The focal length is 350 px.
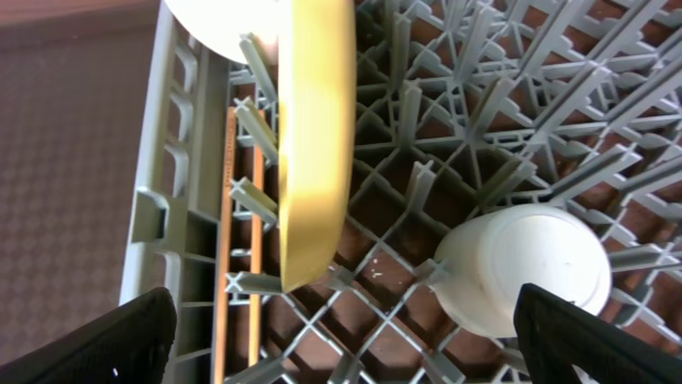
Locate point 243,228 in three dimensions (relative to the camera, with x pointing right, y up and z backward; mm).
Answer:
(-76, -31, -279)

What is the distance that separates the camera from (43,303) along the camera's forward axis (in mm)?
288

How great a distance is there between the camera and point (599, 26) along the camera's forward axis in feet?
0.95

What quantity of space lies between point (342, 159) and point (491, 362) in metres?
0.20

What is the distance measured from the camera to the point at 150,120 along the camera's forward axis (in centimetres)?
20.9

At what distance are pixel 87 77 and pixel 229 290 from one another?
315 mm

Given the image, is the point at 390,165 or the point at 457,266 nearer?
the point at 457,266

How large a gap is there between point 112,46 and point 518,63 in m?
0.40

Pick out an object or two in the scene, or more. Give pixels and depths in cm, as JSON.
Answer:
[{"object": "grey rack", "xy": [160, 160], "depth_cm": 20.8}, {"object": "pale cup", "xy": [523, 266], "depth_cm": 15.2}, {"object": "chopsticks", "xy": [256, 243], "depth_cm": 26.1}, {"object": "yellow plate", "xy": [314, 139], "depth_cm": 11.0}]

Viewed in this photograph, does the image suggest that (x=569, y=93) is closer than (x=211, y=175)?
Yes

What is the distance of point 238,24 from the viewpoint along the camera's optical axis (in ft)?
0.79

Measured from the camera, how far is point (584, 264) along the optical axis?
5.92 inches

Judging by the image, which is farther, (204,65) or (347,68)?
(204,65)

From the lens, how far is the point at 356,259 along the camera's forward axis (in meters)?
0.27

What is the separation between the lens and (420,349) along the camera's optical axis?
239mm

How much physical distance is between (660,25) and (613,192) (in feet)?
0.51

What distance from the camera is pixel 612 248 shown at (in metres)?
0.25

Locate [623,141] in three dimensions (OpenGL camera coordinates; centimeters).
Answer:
(22.4, 3.8, -26.8)
